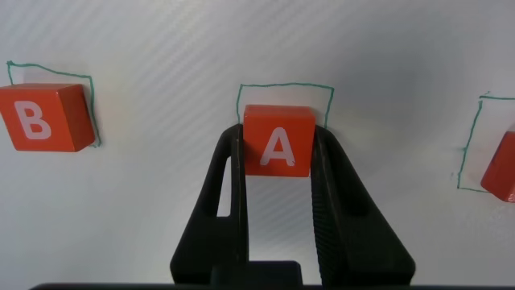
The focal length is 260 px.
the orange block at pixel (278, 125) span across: 1.1 inches.
